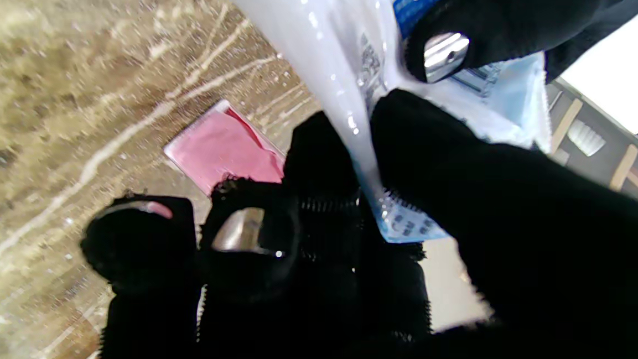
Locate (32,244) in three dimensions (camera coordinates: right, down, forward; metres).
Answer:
(-0.162, 0.037, 0.166)

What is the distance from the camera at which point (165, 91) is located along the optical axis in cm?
16.2

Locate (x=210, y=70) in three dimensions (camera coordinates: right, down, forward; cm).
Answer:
(-6.4, -6.4, 17.9)

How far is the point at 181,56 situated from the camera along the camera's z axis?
15.3 cm

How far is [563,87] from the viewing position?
0.92 m

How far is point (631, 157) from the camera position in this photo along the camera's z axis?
2.811ft

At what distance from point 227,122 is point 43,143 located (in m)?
0.10

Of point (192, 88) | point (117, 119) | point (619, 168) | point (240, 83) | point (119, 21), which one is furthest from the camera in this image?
point (619, 168)

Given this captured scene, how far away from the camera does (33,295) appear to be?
0.662 ft

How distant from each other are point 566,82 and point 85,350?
1307 millimetres

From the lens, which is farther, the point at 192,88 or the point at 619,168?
the point at 619,168

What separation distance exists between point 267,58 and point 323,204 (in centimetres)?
15.7

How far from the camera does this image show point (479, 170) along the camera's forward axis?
63mm

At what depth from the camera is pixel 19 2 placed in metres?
0.09

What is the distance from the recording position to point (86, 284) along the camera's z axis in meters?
0.25

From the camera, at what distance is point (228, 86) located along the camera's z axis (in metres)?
0.20

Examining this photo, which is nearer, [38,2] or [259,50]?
[38,2]

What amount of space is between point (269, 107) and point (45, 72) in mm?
183

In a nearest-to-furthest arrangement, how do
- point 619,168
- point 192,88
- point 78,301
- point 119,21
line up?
point 119,21 < point 192,88 < point 78,301 < point 619,168

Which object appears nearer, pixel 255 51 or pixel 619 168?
pixel 255 51

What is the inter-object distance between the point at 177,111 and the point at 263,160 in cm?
6.0

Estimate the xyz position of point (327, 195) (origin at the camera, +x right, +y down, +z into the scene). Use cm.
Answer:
(0.3, 0.5, 9.7)
